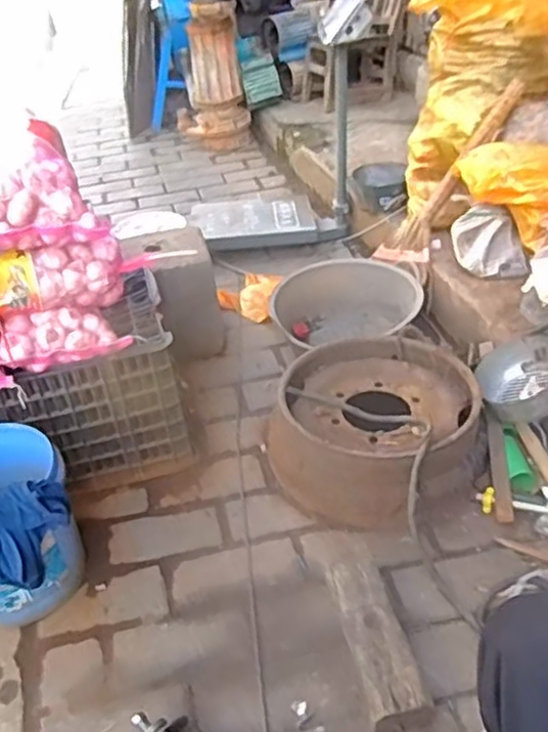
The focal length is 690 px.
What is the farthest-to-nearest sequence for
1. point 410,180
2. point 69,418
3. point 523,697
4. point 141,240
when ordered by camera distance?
point 410,180 → point 141,240 → point 69,418 → point 523,697

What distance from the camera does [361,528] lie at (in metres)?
1.319

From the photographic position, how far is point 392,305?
6.225 feet

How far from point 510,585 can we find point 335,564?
0.990 feet

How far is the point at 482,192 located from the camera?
1.726m

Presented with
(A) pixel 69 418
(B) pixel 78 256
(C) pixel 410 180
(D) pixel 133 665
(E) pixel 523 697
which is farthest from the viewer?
(C) pixel 410 180

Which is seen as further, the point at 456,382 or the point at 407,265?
the point at 407,265

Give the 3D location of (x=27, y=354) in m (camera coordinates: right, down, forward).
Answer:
(-0.452, -0.021, 1.245)

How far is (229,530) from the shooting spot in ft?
4.482

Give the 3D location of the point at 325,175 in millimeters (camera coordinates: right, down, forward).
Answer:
(193, -720, 2694)

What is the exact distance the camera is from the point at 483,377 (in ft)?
5.017

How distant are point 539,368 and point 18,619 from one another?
1.166 m

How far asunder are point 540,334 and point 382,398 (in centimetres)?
35.2

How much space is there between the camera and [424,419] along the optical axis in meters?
1.386

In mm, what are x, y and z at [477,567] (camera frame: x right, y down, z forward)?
(364, 361, 1239)

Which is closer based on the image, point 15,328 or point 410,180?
point 15,328

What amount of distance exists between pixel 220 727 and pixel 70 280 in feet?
2.573

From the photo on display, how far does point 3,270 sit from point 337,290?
3.295ft

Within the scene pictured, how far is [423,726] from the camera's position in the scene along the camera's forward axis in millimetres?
999

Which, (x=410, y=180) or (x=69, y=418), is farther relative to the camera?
(x=410, y=180)

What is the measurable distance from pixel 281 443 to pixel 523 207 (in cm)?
86.8

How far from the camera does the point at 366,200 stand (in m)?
2.234

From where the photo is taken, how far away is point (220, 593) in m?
1.239
